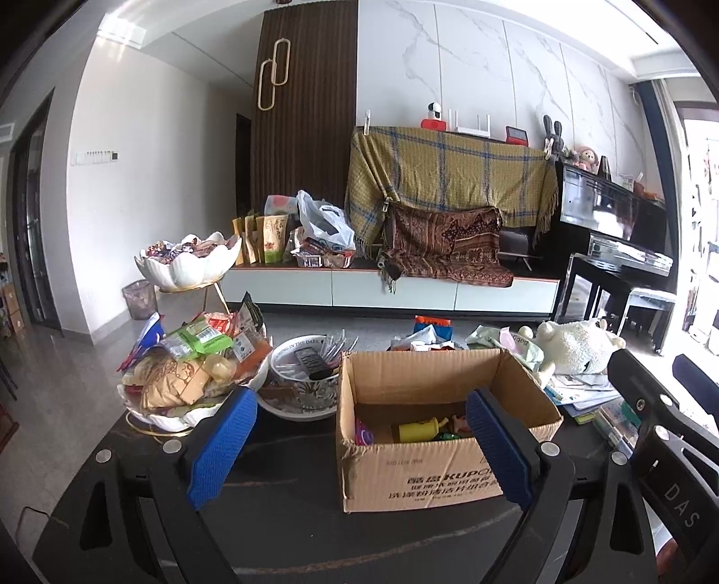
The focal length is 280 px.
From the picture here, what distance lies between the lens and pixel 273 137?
4.719ft

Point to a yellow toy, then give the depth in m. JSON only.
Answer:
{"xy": [418, 430], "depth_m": 0.364}

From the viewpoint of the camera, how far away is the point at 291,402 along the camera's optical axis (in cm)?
42.9

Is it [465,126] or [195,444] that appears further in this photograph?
[465,126]

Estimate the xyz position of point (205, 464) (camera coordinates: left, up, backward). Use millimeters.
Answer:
(49, -48, -68)

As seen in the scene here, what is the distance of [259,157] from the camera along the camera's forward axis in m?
1.499

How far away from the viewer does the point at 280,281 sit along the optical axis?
55.65 inches

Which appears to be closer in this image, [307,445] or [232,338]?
[307,445]

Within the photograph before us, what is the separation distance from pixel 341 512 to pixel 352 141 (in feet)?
5.092

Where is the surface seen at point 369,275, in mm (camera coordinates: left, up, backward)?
(-46, 185, -1374)

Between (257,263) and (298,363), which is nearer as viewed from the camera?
(298,363)

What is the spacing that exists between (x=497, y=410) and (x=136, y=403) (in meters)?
0.424

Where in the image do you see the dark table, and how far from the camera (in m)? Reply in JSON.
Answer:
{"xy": [292, 508], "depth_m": 0.279}

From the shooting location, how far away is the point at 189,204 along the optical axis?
240.6 cm

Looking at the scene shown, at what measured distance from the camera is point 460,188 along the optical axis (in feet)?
4.473

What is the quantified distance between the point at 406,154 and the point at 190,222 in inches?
94.34

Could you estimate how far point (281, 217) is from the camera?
56.74 inches

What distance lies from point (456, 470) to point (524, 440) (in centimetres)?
20.4

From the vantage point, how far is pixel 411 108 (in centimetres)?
133.8
